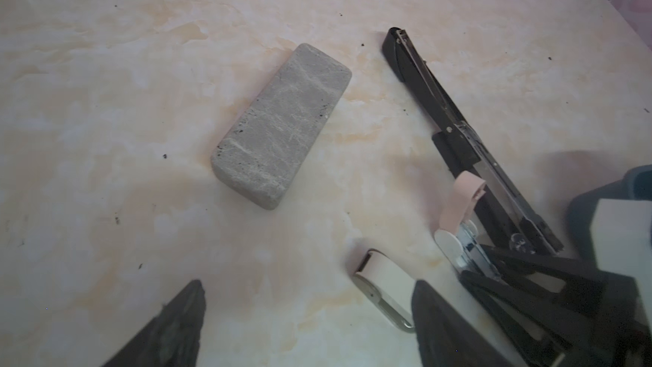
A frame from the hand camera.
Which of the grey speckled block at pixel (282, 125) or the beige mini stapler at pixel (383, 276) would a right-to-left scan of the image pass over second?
the grey speckled block
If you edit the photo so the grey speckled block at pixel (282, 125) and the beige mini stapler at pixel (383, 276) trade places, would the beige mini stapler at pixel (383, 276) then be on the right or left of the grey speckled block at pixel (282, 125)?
left
